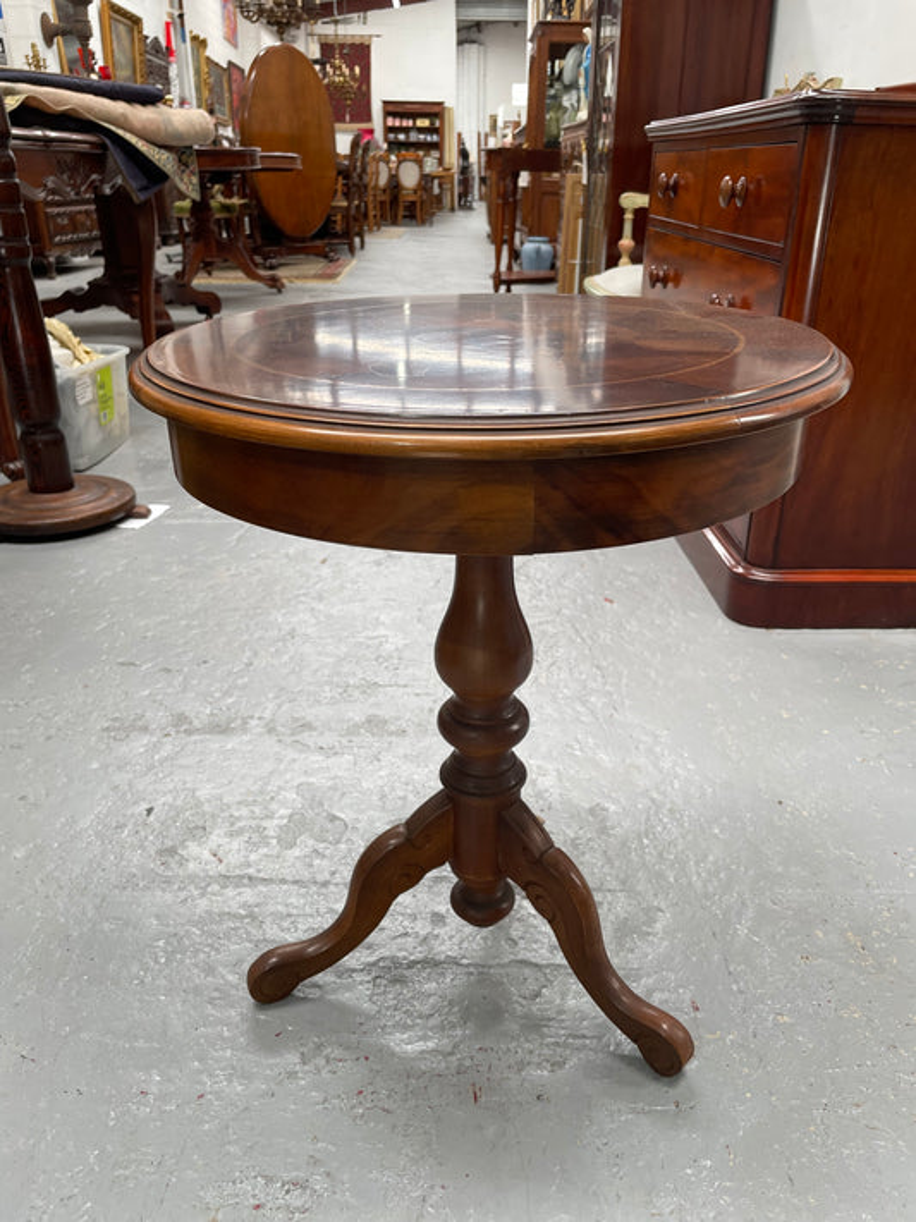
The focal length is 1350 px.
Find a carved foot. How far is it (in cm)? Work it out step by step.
Position in the image: (586, 940)
Opposite edges: (504, 813), (676, 1071)
Span in the image = √((676 - 504)² + (1071 - 813)²) = 310 px
Real span ≈ 26.0 cm
Distance = focal length · real span / span in the image = 1350 · 26.0 / 310 = 113.2 cm
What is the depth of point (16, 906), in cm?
131.1
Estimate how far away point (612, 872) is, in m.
1.360
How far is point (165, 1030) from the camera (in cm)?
116.8
